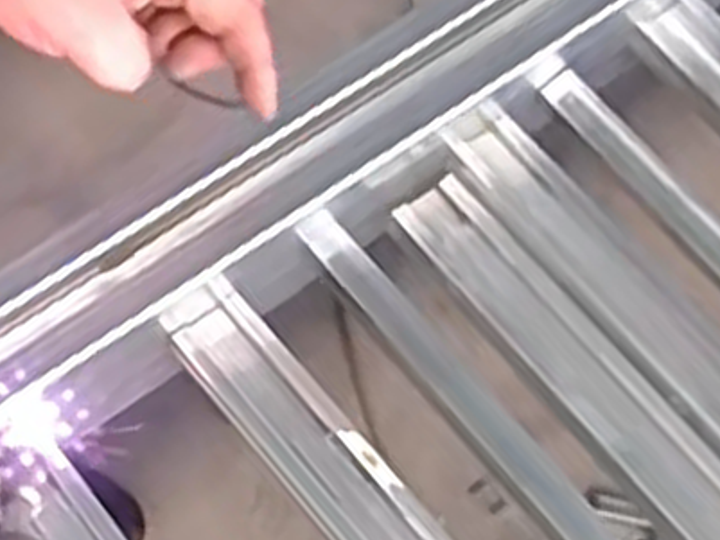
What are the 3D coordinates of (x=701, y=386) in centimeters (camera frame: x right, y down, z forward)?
(16.1, 5.6, 67.9)

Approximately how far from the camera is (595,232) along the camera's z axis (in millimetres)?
713

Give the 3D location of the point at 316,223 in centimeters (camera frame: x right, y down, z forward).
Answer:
(-2.1, -2.3, 68.4)

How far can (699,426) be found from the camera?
671 millimetres

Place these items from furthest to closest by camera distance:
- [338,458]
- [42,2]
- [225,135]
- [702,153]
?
[225,135], [702,153], [338,458], [42,2]

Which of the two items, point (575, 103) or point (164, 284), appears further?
point (575, 103)

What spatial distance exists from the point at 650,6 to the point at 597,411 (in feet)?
0.780

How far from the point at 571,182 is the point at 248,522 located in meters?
0.726

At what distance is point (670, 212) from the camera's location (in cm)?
72.2

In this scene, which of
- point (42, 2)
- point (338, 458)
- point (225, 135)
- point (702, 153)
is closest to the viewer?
point (42, 2)

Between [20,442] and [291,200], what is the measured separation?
0.591ft

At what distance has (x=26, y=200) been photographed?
1462 millimetres

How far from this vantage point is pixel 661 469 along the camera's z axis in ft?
2.165

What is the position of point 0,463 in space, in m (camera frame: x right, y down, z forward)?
(-0.162, 0.087, 0.614)

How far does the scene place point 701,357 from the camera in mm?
688

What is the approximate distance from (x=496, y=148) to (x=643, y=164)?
0.075 m

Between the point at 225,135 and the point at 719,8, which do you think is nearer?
the point at 719,8

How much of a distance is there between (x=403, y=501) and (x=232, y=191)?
0.174 meters

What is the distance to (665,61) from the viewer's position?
0.761 meters

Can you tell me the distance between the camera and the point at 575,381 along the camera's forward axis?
0.673 meters

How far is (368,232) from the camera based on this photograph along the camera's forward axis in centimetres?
70.8

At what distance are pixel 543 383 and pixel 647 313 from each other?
0.218 feet
